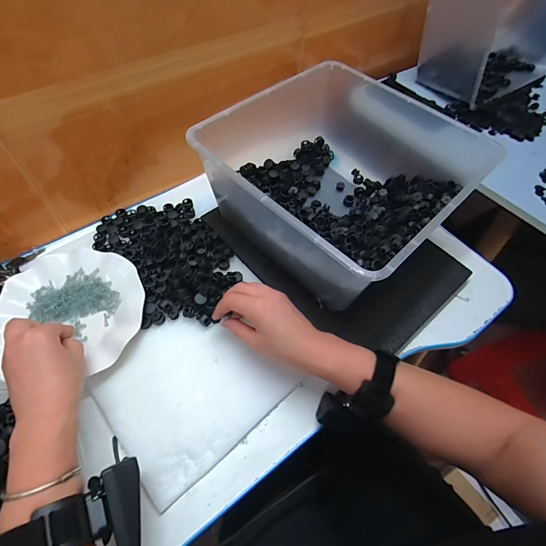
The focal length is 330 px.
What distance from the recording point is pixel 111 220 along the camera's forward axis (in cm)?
51.9

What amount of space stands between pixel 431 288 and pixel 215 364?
1.052 ft

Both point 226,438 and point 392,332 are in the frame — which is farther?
point 392,332

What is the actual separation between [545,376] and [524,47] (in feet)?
3.309

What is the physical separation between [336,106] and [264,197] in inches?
13.32

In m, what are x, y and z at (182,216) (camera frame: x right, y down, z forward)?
(-0.146, -0.090, 0.532)

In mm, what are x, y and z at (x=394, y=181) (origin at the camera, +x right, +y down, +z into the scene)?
(196, -148, 545)

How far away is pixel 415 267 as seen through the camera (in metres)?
0.487

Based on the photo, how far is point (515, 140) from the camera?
24.24 inches

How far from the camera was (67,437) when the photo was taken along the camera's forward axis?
0.928 feet

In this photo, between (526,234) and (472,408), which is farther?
(526,234)

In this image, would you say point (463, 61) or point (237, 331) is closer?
point (237, 331)

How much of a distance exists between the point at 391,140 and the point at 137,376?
1.903ft

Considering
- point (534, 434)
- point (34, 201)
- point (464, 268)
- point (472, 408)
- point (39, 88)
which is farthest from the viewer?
point (464, 268)

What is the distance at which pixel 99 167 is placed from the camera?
47.2 centimetres

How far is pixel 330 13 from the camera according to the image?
61.9 cm

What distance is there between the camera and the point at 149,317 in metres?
0.430

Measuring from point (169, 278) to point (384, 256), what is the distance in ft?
0.917

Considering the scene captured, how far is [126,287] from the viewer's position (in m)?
0.444

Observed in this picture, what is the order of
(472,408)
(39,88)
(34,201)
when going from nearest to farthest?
(472,408), (39,88), (34,201)

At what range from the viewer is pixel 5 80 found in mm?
344

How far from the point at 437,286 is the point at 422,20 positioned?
0.518m

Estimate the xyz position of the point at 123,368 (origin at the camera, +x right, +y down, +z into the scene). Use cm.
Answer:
(-18.0, 11.4, 39.9)
